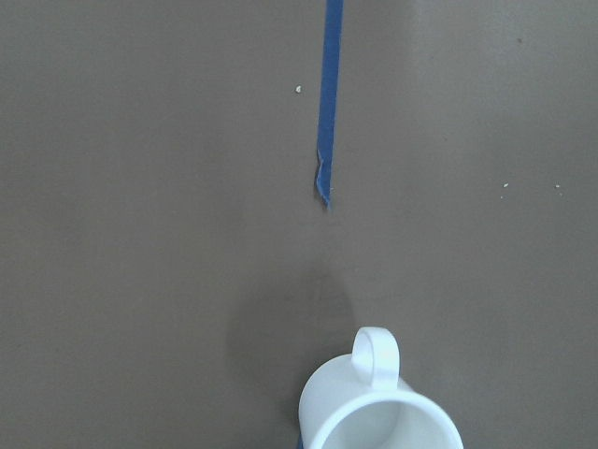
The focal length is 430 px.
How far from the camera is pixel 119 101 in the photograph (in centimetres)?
24.5

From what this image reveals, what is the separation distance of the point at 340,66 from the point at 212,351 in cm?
18.5

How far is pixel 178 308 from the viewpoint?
255 millimetres

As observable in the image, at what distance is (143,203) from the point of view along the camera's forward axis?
9.82 inches

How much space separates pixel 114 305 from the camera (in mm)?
251

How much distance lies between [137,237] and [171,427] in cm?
11.6

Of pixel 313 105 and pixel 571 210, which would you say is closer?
pixel 313 105

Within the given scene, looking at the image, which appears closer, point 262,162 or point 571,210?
point 262,162

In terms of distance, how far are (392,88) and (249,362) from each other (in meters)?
0.186

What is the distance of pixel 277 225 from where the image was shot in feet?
0.847

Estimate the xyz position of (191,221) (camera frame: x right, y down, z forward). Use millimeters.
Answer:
(-63, -3, 253)

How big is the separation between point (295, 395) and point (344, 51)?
210 mm

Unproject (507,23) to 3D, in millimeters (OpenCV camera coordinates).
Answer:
(129, -125, 268)

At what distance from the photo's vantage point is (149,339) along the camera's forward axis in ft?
0.834

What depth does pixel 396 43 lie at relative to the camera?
0.852ft

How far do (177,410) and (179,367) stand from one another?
0.026 m

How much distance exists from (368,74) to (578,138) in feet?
0.474

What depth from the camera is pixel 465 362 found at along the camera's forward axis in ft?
0.914

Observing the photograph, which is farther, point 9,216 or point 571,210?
point 571,210

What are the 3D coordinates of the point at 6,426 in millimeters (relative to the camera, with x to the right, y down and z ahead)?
(-169, 115, 249)

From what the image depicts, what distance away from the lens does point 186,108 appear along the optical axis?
248 mm
